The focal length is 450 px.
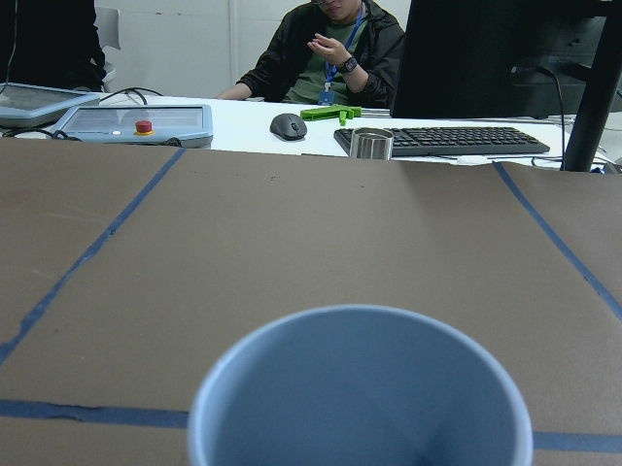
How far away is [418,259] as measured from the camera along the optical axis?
373 mm

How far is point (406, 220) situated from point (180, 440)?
29.0 centimetres

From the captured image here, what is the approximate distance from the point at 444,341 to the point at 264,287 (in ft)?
0.646

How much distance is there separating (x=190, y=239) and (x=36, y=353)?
0.150 m

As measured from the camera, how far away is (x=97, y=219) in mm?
405

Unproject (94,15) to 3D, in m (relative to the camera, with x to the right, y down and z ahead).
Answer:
(-0.742, -0.741, 1.530)

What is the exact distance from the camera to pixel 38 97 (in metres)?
1.014

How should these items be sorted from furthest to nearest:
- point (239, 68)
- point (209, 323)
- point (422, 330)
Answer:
point (239, 68) → point (209, 323) → point (422, 330)

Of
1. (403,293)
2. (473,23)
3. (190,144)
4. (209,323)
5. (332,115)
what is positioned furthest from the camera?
(332,115)

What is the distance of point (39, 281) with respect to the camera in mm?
321

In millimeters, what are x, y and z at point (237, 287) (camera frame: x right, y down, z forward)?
(-54, 41, 327)

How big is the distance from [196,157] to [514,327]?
406 mm

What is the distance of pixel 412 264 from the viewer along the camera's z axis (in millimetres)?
367

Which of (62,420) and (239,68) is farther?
(239,68)

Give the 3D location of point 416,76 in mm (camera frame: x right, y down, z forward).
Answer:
(139, -207, 599)

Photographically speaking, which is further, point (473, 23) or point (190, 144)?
point (190, 144)

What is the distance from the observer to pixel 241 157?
56.2cm

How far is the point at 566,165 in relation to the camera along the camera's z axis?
2.203ft

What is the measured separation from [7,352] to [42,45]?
1480mm

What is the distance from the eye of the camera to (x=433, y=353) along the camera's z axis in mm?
151

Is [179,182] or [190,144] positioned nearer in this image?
[179,182]

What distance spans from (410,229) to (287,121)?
0.615 m

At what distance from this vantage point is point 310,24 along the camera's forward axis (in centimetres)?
164.4
